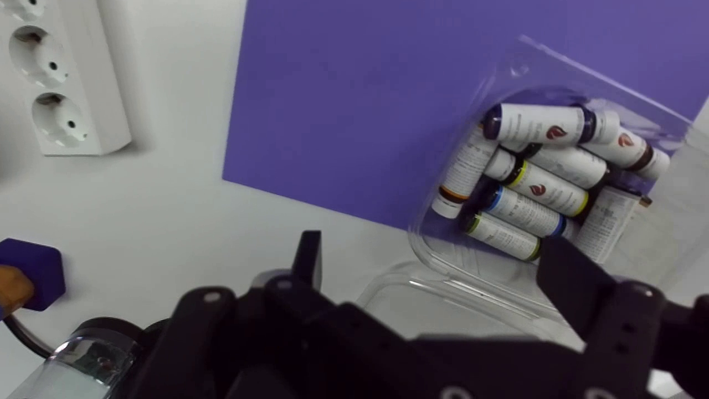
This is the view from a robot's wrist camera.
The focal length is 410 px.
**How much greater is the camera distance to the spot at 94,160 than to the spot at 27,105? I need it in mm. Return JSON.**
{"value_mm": 59}

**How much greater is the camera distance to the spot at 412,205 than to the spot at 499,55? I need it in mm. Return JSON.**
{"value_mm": 53}

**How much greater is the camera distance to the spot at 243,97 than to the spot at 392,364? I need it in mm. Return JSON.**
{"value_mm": 232}

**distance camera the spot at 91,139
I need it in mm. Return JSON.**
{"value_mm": 295}

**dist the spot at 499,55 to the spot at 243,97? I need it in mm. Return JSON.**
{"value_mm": 189}

